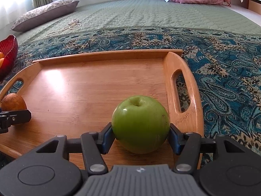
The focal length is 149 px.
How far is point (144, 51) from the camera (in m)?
0.298
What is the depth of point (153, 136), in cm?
10.9
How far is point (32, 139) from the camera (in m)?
0.167
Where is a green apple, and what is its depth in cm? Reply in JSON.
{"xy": [141, 122], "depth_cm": 10.8}
